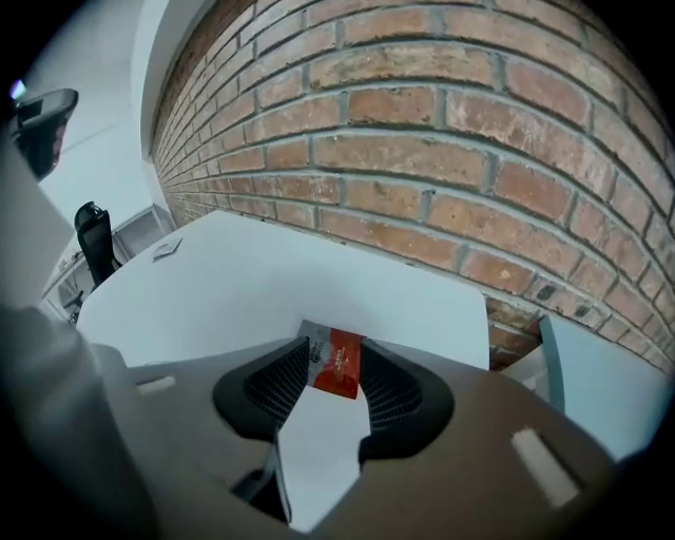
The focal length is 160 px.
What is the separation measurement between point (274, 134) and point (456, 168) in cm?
29.0

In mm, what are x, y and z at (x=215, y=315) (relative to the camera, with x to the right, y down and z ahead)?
(-156, 66, 173)

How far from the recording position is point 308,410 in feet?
0.349

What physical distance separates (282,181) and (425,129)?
0.257 meters

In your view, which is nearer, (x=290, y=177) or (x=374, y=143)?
(x=374, y=143)

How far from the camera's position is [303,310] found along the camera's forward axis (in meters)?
0.183

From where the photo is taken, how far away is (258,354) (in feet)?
0.253

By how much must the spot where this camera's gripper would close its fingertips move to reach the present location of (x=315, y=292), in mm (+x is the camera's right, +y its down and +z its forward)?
(-19, -17, 98)

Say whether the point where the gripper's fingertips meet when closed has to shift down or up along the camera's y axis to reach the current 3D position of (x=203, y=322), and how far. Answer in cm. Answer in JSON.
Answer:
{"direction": "down", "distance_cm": 2.1}

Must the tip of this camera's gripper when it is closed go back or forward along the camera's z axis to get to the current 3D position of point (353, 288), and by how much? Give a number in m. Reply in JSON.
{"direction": "forward", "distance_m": 0.102}

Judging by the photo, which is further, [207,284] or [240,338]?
[207,284]

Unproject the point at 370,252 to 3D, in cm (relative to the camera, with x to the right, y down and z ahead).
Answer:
(6.0, -2.2, 26.8)

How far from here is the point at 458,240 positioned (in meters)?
0.179

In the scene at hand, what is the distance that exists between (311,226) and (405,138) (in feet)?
0.717

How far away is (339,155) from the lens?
0.201 m

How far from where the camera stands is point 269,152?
257 mm

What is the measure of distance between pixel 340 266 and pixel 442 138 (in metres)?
0.213

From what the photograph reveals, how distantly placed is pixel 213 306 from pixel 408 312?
255 mm

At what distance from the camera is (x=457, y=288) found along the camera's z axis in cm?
19.6

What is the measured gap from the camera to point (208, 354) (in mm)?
133

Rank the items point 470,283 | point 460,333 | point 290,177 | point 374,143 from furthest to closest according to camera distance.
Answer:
point 290,177, point 470,283, point 374,143, point 460,333

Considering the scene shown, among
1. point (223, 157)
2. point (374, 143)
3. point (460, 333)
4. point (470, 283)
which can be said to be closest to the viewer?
point (460, 333)

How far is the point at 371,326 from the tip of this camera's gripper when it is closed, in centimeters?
7.5

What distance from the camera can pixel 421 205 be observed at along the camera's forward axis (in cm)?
18.3

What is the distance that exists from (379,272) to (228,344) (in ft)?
0.705

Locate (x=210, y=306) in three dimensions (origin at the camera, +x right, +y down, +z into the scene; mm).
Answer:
(-174, 57, 184)

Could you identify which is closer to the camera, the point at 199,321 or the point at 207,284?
the point at 199,321
